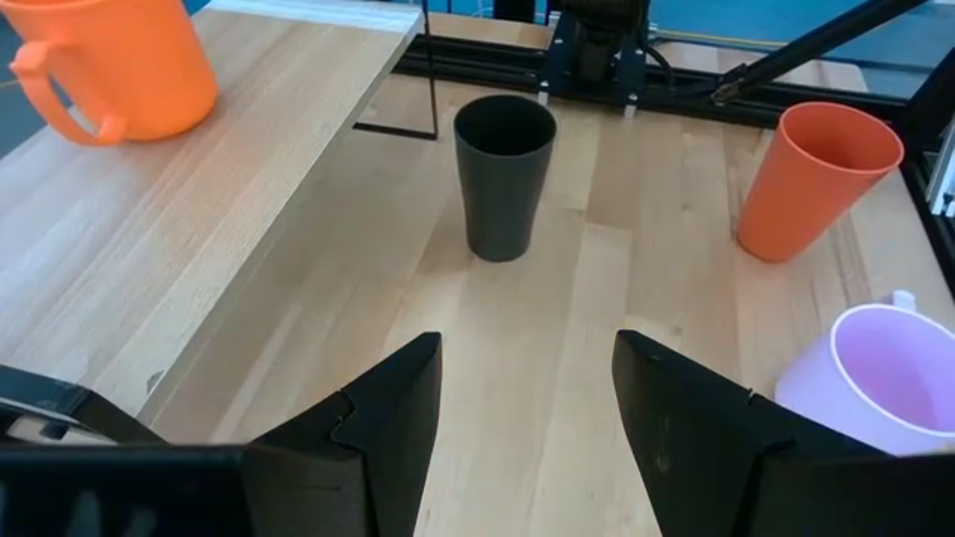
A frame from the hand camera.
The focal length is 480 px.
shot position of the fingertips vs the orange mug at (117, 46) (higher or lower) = lower
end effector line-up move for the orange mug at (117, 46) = left by 8.4 inches / up by 3.3 inches
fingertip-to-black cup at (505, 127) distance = 12.6 inches
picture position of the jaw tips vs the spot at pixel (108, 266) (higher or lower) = lower
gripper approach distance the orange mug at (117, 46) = 7.7 inches
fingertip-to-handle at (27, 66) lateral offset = left by 9.5 inches
